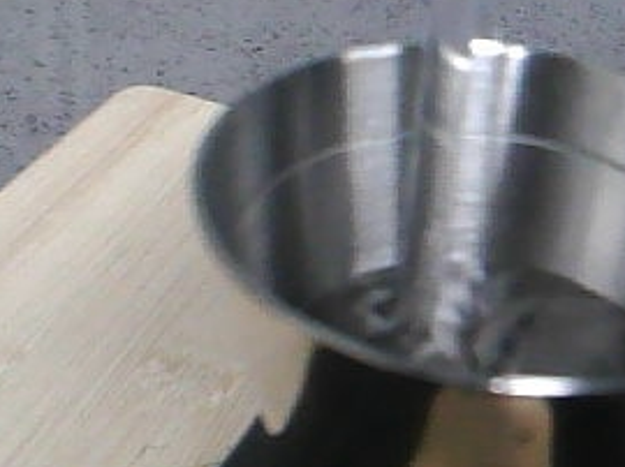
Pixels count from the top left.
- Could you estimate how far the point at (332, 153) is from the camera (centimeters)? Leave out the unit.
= 10.8
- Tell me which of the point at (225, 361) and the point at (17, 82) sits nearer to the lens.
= point at (225, 361)
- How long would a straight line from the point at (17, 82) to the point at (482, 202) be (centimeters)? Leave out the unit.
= 25.7
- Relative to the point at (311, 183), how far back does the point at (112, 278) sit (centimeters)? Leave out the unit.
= 14.0
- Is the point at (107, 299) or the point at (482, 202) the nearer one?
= point at (482, 202)
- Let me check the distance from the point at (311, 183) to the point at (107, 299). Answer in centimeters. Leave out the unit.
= 14.2
